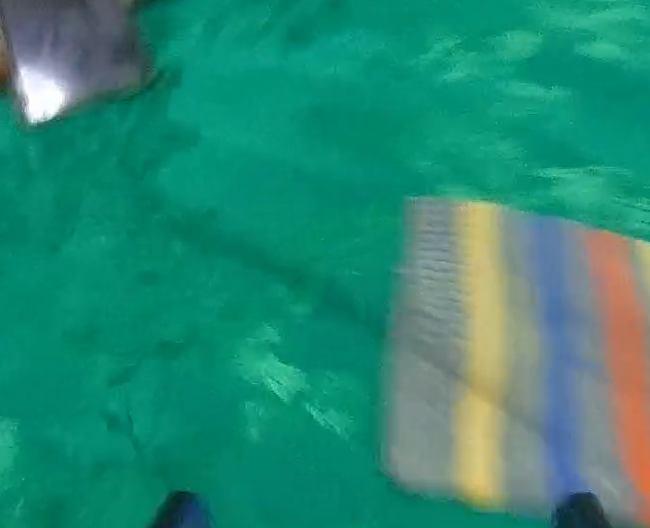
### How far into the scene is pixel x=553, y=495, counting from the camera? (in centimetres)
~14.1 cm

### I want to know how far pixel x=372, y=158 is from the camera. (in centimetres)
~22.8 cm

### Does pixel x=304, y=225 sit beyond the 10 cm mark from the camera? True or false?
true

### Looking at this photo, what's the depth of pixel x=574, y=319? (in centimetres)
~17.8 cm

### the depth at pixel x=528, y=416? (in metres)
~0.156 m

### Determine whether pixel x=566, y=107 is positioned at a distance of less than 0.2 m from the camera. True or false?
false

